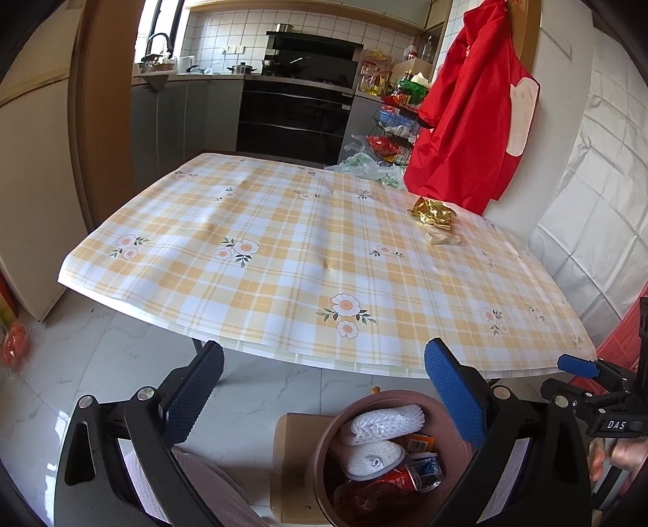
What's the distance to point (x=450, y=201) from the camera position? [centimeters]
72.4 cm.
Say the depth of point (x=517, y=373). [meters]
0.278 m.
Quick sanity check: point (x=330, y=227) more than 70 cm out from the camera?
No.
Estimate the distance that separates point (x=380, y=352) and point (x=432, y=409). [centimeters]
19.0 cm.
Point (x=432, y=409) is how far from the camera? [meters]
0.336 m.
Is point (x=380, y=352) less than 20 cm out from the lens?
No.
